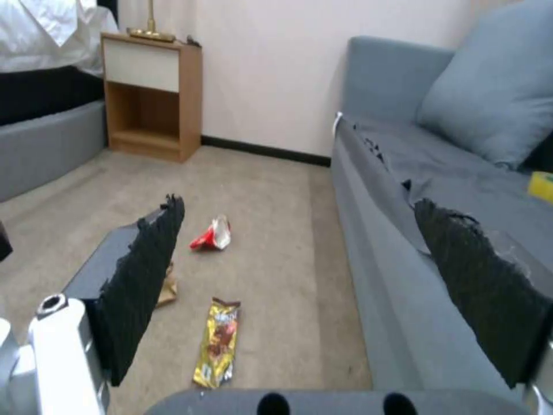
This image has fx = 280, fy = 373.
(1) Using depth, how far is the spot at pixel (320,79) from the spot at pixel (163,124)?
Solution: 95.1 cm.
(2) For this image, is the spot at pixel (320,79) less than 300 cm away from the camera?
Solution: Yes.
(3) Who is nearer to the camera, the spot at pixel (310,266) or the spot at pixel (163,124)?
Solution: The spot at pixel (310,266).
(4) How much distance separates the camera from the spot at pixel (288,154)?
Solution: 175.7 cm.
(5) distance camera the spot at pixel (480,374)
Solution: 28.8 cm.
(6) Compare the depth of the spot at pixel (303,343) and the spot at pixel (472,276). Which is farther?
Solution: The spot at pixel (303,343).
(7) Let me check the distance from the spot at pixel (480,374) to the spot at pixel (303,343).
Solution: 44.1 cm.
